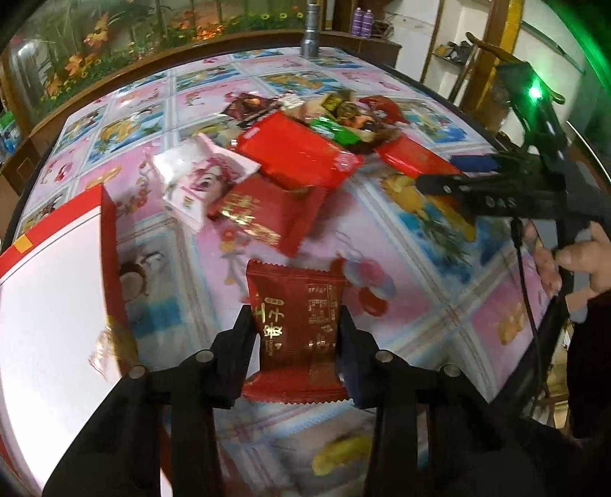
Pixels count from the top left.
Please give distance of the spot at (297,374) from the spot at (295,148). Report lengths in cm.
about 15.0 cm
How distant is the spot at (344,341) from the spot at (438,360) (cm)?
about 7.4 cm
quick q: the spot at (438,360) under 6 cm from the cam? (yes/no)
no
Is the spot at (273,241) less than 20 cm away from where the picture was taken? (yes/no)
yes
